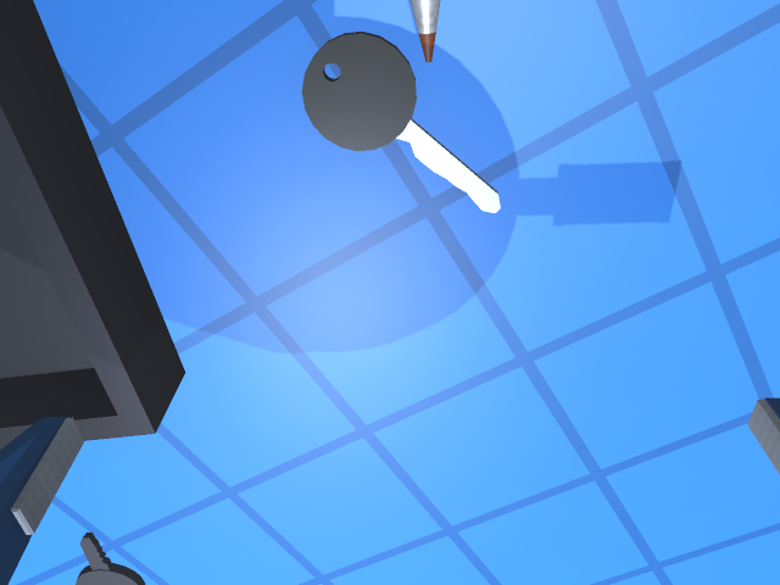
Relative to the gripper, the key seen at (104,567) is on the left.
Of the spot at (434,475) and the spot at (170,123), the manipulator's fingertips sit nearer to the spot at (170,123).
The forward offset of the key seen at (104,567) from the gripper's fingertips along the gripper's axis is 7.1 centimetres.
